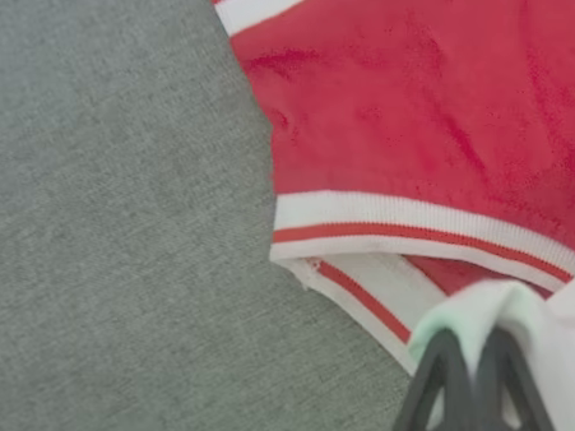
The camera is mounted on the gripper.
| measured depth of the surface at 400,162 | 17.6 centimeters |
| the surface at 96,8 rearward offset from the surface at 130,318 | 3.6 centimeters |
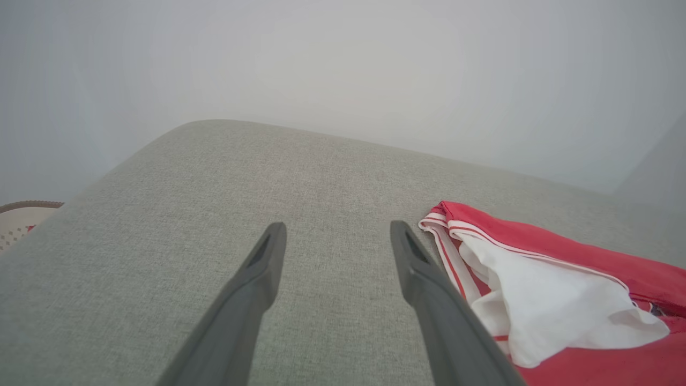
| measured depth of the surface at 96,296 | 17.4 centimeters |
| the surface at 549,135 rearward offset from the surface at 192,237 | 38.5 centimeters |
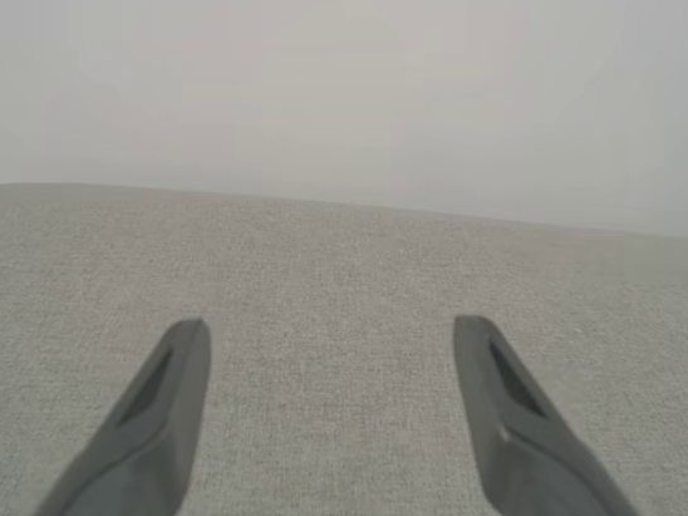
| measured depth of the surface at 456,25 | 58.1 centimeters |
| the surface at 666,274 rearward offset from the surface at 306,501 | 12.2 centimeters |
